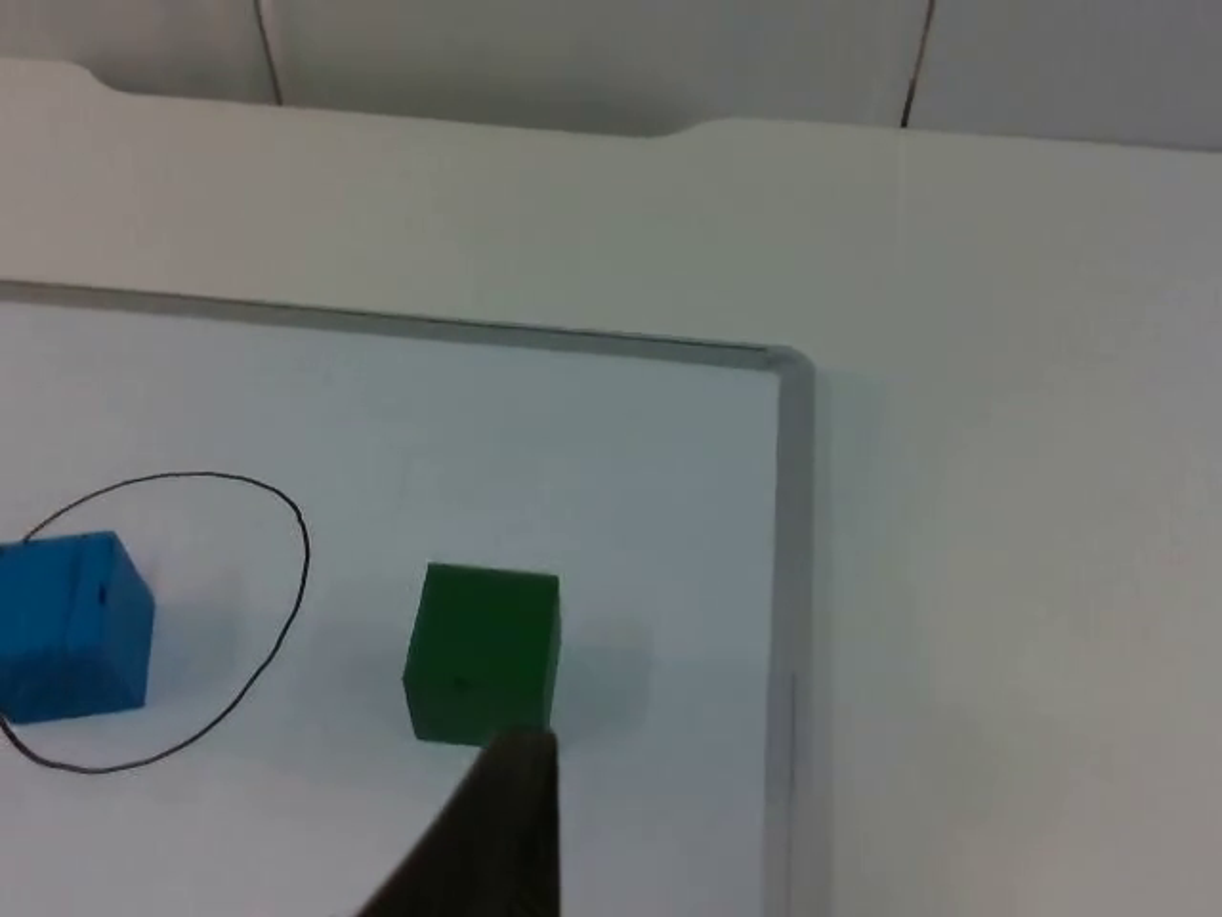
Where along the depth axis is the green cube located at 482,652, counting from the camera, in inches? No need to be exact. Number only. 16
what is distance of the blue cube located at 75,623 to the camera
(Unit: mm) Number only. 414
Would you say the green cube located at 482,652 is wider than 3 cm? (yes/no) Yes
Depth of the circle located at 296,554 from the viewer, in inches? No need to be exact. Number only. 20
